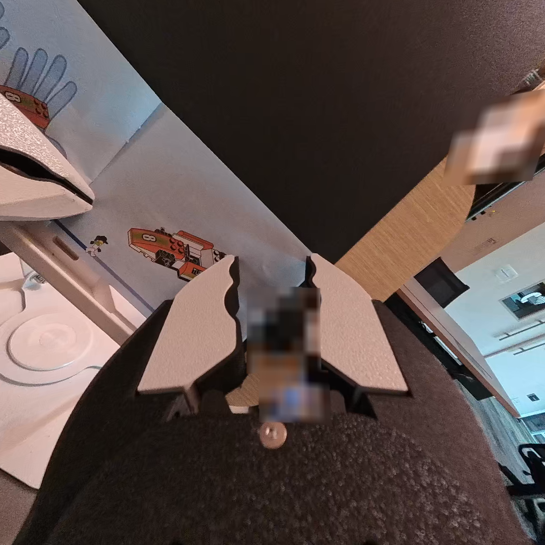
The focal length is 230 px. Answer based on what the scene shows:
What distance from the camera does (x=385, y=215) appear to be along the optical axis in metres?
0.127

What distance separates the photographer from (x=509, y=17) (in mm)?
117

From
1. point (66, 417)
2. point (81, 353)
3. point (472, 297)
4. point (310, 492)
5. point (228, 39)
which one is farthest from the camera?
point (472, 297)

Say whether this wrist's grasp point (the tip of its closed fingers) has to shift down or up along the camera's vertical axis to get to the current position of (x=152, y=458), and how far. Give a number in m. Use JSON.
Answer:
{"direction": "down", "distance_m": 0.045}

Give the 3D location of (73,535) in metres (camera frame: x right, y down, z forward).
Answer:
(-0.032, 0.043, 0.037)

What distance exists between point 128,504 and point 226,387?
0.035m

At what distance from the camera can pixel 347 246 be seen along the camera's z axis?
0.130 m

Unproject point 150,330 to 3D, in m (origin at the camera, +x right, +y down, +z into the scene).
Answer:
(-0.042, 0.020, 0.079)

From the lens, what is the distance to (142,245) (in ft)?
0.440

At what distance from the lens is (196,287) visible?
10.0 centimetres

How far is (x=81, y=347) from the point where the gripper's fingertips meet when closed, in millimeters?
251

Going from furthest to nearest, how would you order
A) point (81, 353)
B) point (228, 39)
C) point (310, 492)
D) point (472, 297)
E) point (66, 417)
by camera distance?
point (472, 297)
point (81, 353)
point (66, 417)
point (228, 39)
point (310, 492)

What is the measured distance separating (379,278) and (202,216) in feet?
0.353

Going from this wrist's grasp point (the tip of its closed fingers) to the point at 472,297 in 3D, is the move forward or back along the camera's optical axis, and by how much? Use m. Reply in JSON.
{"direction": "forward", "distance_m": 3.742}

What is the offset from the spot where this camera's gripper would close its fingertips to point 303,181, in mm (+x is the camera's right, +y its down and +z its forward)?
(17, -42, -18)

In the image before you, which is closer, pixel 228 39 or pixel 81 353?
pixel 228 39

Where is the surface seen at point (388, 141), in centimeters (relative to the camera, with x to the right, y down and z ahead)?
(6.2, -7.1, 12.3)

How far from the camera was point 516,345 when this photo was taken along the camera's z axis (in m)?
3.904

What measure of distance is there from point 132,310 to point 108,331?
0.017 m

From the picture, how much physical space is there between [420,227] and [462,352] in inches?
68.33

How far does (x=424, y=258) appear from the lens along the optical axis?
0.424ft

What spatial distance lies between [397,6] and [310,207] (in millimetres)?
110

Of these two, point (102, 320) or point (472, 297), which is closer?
point (102, 320)

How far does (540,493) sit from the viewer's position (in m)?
1.846

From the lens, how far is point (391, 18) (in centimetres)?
11.8

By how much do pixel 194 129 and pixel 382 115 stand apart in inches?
4.02

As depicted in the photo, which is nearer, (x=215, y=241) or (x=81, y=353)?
(x=215, y=241)
